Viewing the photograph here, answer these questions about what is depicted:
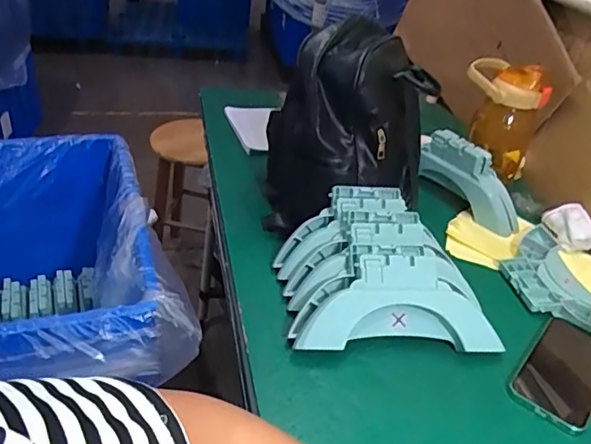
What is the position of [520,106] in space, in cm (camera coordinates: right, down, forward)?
(36.7, -18.9, 91.3)

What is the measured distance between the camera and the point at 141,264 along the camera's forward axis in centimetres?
74.6

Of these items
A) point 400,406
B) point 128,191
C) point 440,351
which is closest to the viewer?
point 400,406

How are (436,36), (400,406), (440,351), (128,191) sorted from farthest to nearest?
(436,36)
(128,191)
(440,351)
(400,406)

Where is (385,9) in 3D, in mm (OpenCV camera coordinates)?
(294, -702, 1805)

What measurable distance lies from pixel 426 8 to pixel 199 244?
1.065 m

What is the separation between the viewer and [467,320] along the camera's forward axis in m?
0.674

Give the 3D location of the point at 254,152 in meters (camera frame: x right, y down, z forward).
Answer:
(-0.080, -0.133, 1.025)

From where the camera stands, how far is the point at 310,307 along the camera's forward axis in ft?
2.162

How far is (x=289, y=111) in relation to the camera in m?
0.801

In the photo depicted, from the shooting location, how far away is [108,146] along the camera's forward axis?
3.411ft

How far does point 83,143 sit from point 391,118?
599 mm

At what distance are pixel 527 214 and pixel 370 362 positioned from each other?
50.1 cm

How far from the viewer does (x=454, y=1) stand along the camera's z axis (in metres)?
1.217

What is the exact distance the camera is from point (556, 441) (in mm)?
596

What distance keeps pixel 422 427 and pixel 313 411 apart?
0.117m

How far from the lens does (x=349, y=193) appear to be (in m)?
0.767

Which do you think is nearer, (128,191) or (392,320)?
(392,320)

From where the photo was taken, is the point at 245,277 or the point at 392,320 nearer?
the point at 392,320

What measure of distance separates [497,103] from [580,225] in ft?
0.768

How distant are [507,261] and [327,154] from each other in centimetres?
30.9

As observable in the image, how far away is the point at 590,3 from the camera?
0.887 metres

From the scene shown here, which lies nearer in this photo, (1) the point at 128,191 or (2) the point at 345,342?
(2) the point at 345,342
